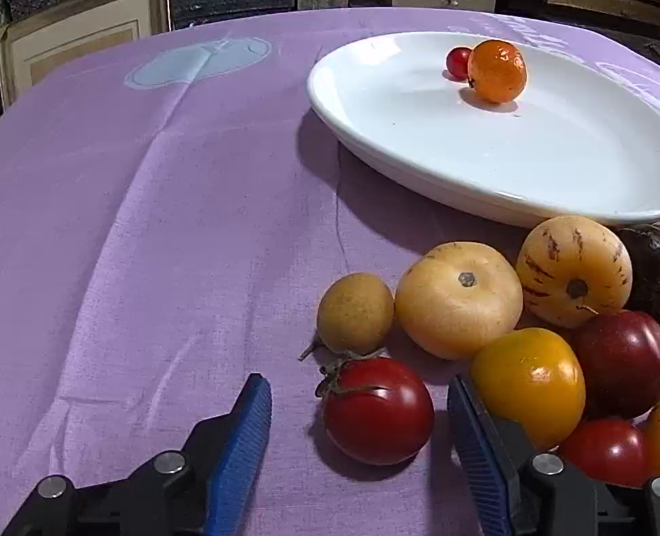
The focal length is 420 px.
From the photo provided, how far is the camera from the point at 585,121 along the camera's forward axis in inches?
10.44

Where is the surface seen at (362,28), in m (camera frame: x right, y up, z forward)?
(0.036, 0.301, 0.461)

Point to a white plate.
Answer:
(596, 181)

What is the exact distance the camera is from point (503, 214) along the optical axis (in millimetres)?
163

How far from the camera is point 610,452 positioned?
9.0 centimetres

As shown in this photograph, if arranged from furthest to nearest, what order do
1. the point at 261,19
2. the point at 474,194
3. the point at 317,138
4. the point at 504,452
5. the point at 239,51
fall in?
1. the point at 261,19
2. the point at 239,51
3. the point at 317,138
4. the point at 474,194
5. the point at 504,452

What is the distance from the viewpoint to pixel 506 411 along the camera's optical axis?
0.10 metres

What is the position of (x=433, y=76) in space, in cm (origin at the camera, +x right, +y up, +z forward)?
(8.2, 15.8, 30.9)

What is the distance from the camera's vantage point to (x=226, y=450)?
0.08 m

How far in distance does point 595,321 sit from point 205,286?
0.15m

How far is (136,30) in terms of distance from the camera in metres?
1.00

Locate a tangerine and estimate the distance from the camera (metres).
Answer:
(497, 70), 0.249 metres

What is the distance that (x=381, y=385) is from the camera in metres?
0.11

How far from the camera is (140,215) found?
0.699 feet

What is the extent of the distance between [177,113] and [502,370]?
0.988 ft

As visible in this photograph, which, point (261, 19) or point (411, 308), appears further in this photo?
point (261, 19)

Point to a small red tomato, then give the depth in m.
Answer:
[457,62], 0.295 m

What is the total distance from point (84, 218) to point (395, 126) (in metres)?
0.20

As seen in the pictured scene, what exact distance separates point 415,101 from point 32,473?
30.8cm

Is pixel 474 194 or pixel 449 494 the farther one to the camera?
pixel 474 194
